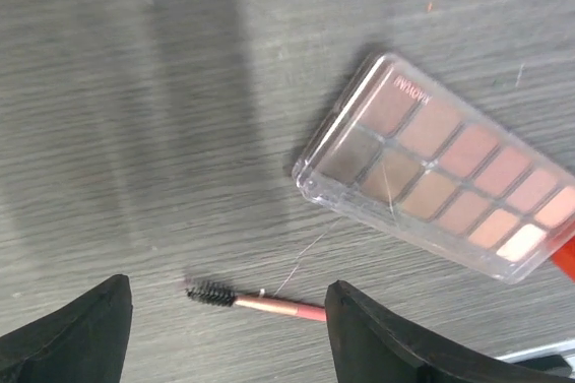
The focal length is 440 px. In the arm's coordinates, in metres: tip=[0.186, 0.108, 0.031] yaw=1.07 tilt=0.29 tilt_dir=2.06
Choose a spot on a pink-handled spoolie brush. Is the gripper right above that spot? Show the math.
Pink-handled spoolie brush: at (207, 292)
Spot straight below the gripper: (217, 243)
Offset right in the picture ≈ -0.005 m
Offset up in the picture ≈ -0.024 m
Picture right, in the arm's axes = (cos(yaw), sin(yaw)) = (cos(1.07), sin(1.07)) = (0.480, 0.877)
Picture up, in the arm's axes = (-sin(yaw), cos(yaw)) = (-0.877, 0.480)
Move = offset right · picture right + offset up · picture up = -0.005 · (0.480, 0.877) + (-0.024) · (-0.877, 0.480) = (0.019, -0.016) m
Goal = tip + move = (0.186, 0.108) + (0.019, -0.016) = (0.205, 0.092) m
Distance to move = √(0.019² + (-0.016)²) = 0.025 m
Lined up (within 0.02 m)? 0.025 ≥ 0.02, so no
